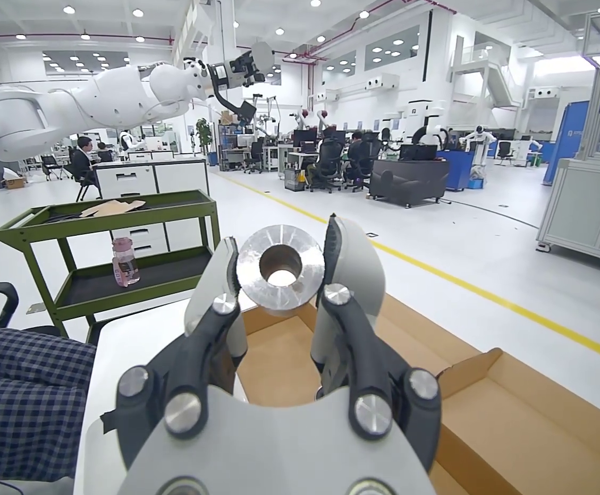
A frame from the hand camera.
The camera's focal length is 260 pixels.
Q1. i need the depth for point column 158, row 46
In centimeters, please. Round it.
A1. 605 cm

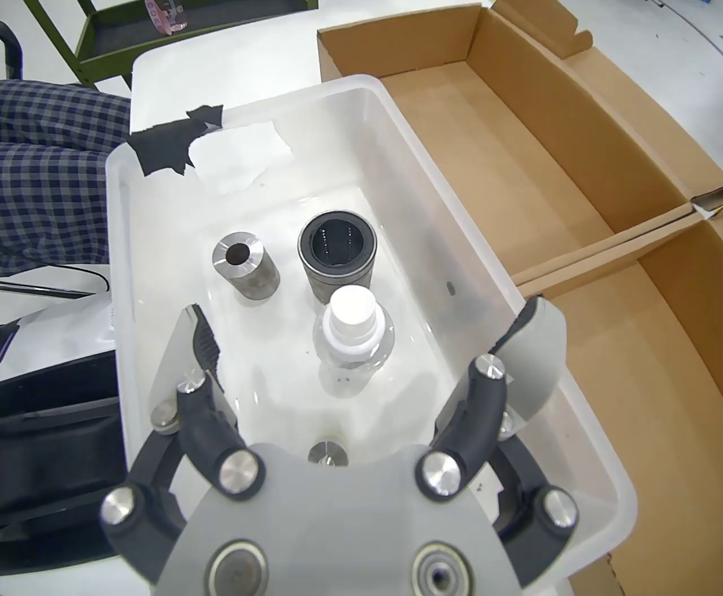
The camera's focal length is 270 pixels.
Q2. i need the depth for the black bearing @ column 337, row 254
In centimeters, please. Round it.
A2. 20 cm

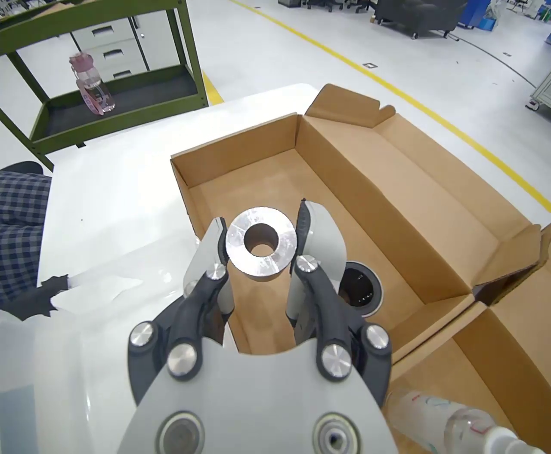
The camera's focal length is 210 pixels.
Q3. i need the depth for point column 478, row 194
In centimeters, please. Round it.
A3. 31 cm

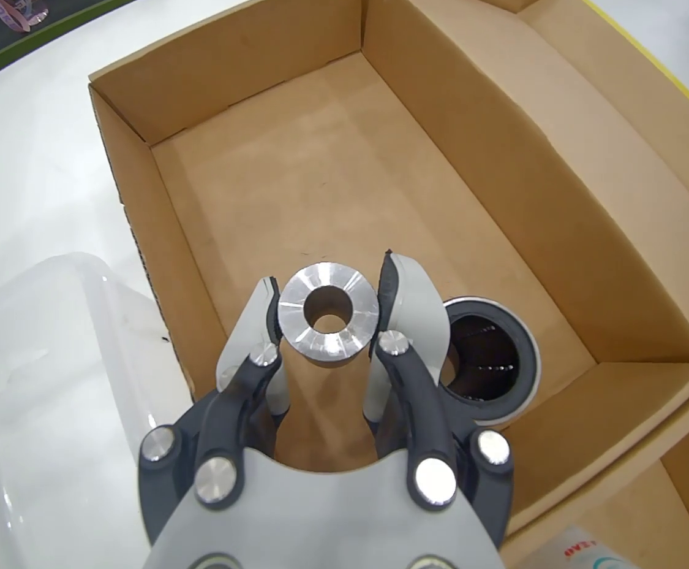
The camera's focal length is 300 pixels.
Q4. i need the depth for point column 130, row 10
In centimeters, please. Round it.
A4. 28 cm

